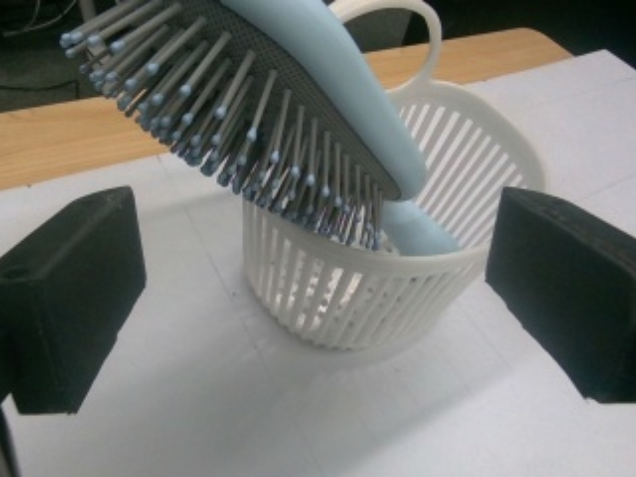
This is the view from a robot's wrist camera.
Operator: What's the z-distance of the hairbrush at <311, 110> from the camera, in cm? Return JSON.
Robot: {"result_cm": 10.2}
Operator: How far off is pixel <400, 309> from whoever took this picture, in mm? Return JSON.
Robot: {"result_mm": 187}
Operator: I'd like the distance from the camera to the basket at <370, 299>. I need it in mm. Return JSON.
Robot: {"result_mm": 179}
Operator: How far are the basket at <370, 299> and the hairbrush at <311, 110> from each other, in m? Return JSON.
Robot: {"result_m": 0.097}
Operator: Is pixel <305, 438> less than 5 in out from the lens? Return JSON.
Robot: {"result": false}
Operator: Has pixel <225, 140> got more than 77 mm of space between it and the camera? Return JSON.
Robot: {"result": true}
